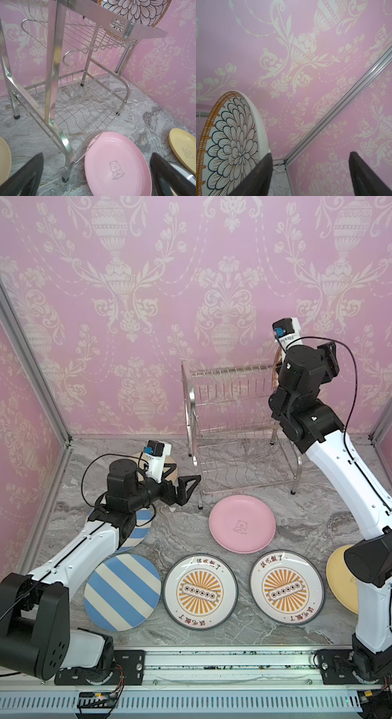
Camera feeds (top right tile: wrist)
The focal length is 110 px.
Operator: Would moving the gripper 0.07 m in its pointing direction leave it still before the petal-patterned plate at [232, 144]? Answer yes or no.
Robot: yes
Operator: Which way to the petal-patterned plate at [232, 144] from the tool tip, left or right?
Robot: left
